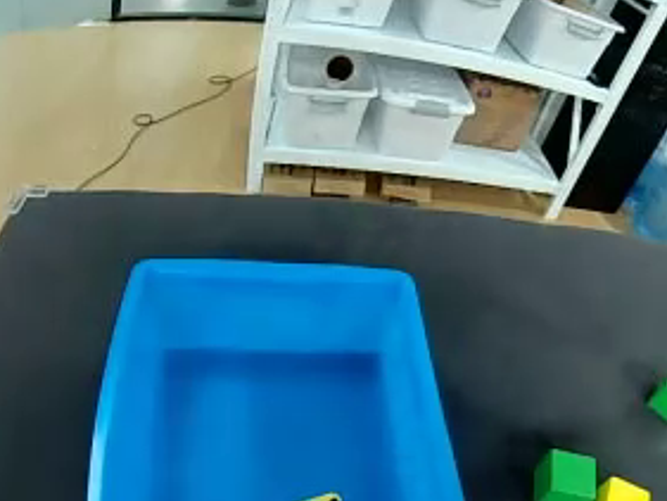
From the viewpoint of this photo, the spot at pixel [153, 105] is 6.4 feet away.
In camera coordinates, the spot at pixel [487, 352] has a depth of 1.1 feet.
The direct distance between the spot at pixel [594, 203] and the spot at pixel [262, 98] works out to 4.4 feet.
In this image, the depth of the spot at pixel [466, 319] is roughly 1.2 feet.
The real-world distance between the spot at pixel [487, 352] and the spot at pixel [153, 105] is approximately 6.5 feet.
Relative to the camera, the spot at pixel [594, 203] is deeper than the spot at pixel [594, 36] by 1.6 feet.
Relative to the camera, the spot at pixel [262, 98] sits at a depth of 4.8 feet.
